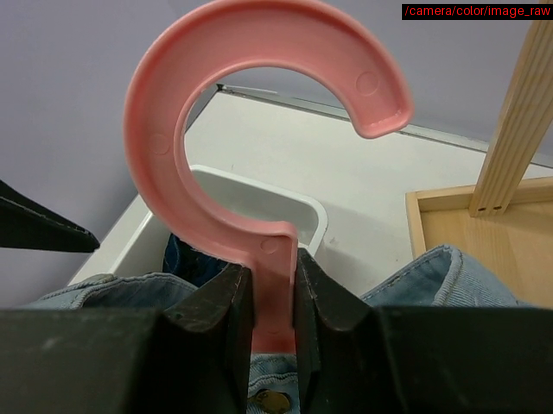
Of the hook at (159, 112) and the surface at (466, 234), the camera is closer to the hook at (159, 112).
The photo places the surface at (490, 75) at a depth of 51 cm.
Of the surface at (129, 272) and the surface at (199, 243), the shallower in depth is the surface at (199, 243).
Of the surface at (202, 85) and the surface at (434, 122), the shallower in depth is the surface at (202, 85).
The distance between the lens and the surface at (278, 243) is 11 cm.
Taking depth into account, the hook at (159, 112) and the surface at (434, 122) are 67 cm apart.
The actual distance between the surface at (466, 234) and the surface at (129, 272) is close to 52 cm.
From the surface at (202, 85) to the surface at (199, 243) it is 5 cm.
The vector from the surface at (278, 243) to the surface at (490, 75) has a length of 56 cm.
